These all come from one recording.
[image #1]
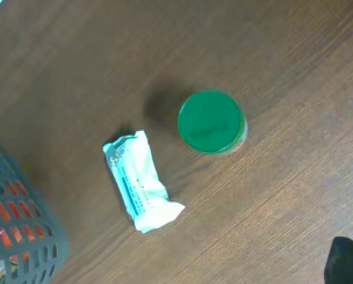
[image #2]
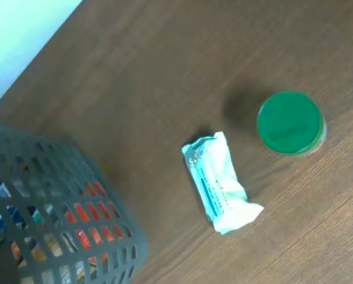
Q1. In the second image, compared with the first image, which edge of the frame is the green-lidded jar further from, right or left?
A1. Left

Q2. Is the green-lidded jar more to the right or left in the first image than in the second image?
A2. Left

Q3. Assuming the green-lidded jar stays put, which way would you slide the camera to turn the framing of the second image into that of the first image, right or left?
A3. Right

